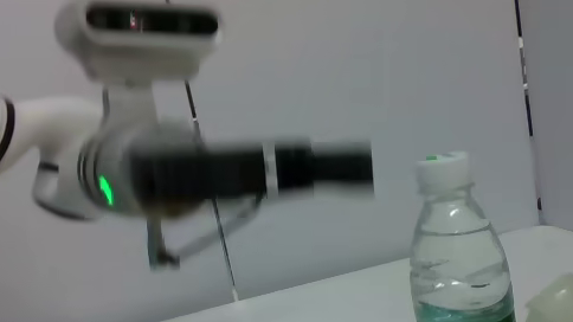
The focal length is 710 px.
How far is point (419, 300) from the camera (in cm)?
42.3
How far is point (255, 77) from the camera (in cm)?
83.5
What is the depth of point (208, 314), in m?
0.840
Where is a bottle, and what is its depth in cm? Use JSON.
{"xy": [462, 295], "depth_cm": 40.6}
